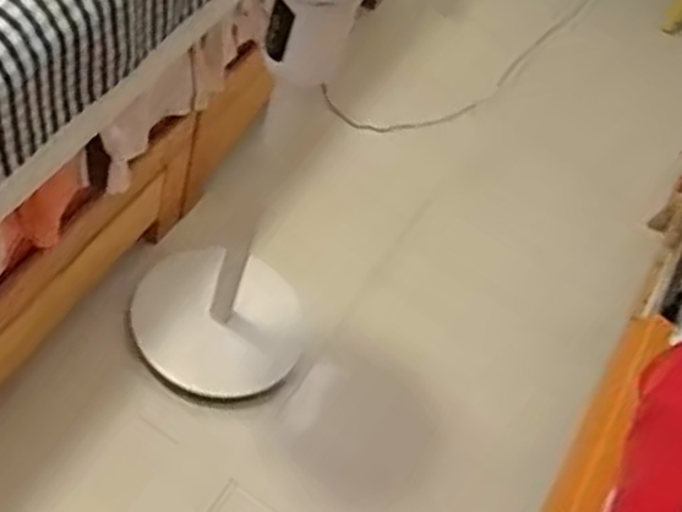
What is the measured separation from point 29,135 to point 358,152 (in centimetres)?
93.4

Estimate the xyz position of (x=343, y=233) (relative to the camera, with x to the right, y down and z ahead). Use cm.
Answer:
(-0.1, -4.6, 187.7)

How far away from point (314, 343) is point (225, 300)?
176 millimetres

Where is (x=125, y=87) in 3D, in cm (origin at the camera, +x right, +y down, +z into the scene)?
(-29.6, -23.3, 122.0)

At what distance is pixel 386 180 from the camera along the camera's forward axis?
187.0cm

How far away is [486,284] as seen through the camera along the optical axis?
1971 mm

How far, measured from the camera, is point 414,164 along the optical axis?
1878 mm

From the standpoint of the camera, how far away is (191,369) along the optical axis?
1.570 meters

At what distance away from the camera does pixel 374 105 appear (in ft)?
6.887

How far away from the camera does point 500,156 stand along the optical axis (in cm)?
209.0

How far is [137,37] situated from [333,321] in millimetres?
680

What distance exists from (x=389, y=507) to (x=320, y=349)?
29.6 centimetres

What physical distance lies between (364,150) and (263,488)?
73.8 centimetres

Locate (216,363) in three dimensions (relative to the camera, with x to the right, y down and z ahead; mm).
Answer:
(-222, 190, 1592)

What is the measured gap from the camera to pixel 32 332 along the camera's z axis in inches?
56.24

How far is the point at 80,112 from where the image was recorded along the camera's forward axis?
1.149m

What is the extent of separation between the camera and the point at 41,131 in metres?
1.083
